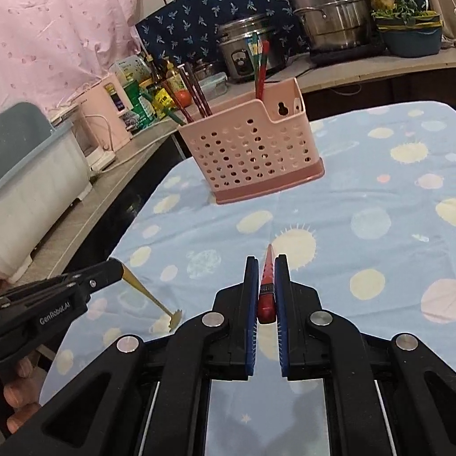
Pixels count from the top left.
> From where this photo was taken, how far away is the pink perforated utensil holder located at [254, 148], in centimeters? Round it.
39 centimeters.
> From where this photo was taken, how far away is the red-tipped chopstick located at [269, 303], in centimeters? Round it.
10 centimeters.
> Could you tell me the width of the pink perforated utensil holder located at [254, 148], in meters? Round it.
0.18 meters.
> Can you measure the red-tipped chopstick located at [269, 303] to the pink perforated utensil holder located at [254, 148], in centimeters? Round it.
31 centimeters.
